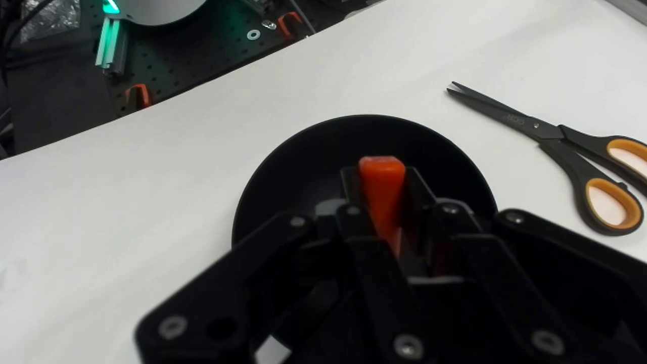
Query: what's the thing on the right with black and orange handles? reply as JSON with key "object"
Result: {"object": "scissors"}
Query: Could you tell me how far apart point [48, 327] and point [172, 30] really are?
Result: They're about 0.401 metres apart.
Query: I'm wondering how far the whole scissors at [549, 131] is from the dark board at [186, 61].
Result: ~0.433 metres
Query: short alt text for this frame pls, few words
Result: Gripper holding orange-red block over black dish
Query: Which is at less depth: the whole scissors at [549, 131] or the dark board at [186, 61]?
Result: The whole scissors, it seems.
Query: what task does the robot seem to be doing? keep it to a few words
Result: moving a block into or out of a dish
